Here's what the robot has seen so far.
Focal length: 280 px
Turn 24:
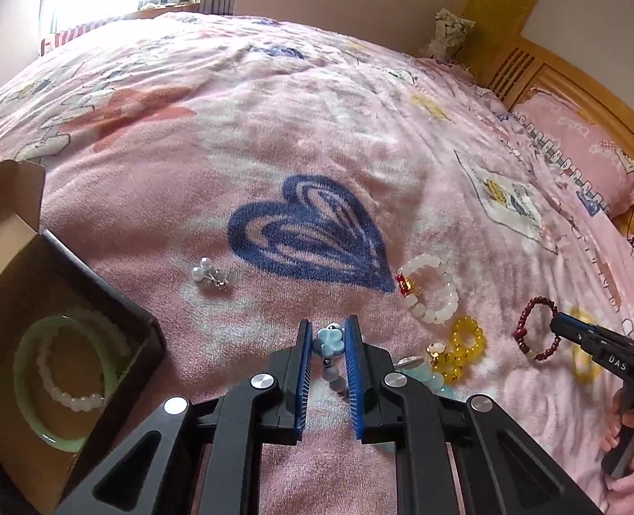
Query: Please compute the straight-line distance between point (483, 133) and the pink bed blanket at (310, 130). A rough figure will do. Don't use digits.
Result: fifty-two centimetres
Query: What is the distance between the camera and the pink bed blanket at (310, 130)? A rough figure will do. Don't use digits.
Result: twenty-nine centimetres
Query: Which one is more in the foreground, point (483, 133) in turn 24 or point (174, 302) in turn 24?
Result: point (174, 302) in turn 24
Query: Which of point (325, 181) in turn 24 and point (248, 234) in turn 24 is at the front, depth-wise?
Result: point (248, 234) in turn 24
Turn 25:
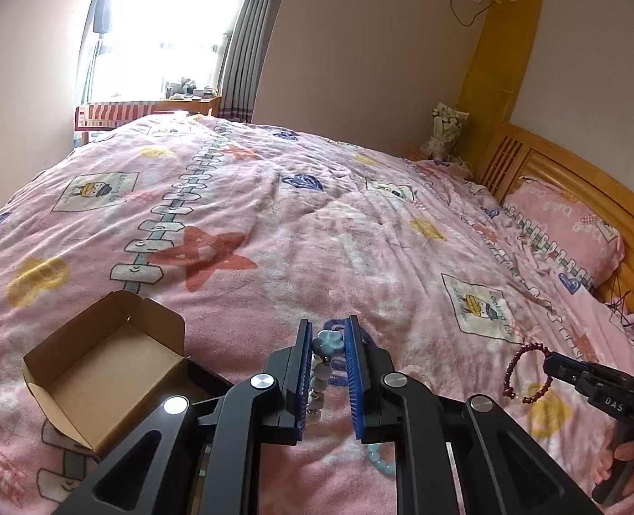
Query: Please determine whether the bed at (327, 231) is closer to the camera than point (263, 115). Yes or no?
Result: yes
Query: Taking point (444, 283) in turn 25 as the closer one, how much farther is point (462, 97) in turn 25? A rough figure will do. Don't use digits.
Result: one hundred twenty-one centimetres
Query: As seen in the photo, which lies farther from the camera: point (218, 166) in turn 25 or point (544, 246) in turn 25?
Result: point (544, 246) in turn 25
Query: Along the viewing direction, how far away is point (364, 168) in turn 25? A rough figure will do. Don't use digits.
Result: one hundred eight centimetres
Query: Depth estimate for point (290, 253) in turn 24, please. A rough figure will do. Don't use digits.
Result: nineteen centimetres
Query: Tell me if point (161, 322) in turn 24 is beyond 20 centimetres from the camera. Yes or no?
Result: no
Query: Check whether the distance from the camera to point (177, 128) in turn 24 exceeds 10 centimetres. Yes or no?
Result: yes
